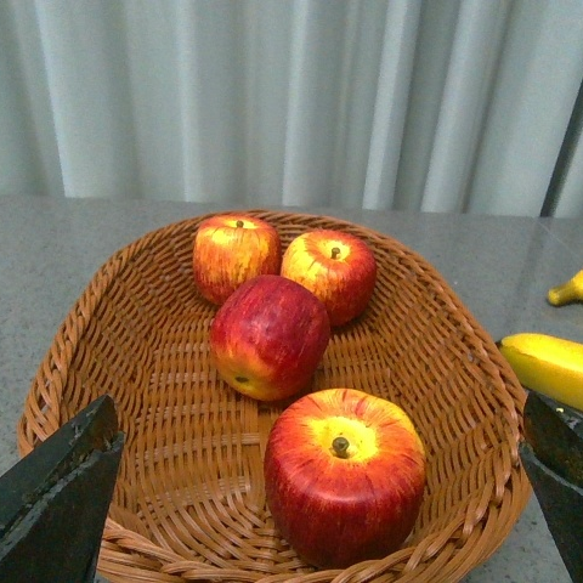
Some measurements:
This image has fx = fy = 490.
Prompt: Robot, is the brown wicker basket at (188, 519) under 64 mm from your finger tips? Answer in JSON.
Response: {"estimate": false}

